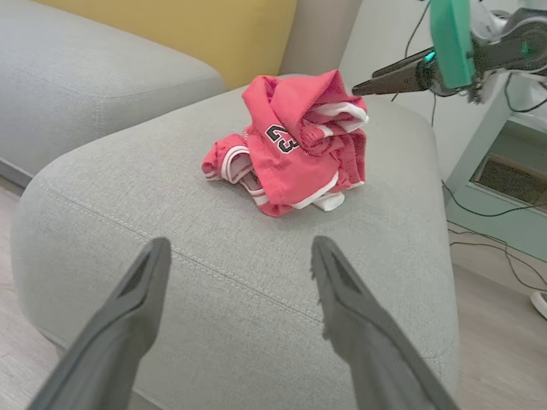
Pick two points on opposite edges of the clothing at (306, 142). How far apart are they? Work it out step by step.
Physical span ≈ 19.0 cm
Edges: (210, 150), (366, 138)
Span in pixels = √((366 - 210)² + (150 - 138)²) = 156 px
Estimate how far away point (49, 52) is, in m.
0.775
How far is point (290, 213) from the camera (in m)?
0.427
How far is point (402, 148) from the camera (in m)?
0.760
